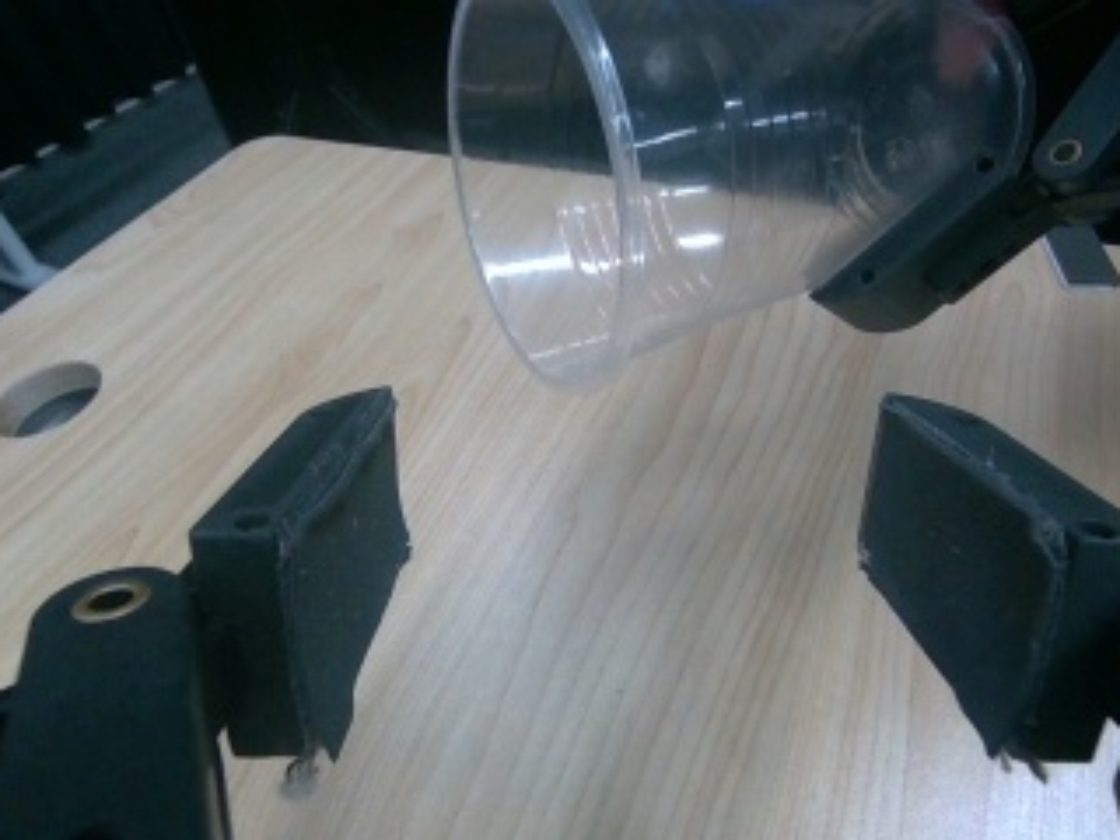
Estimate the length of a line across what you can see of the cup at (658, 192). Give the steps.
Real size: about 9.1 cm
Opposite edges: (460, 192), (936, 192)
Size in pixels = 936 - 460 = 476 px
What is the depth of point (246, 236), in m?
0.435
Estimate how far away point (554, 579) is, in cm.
25.6
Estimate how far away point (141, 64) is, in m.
2.168
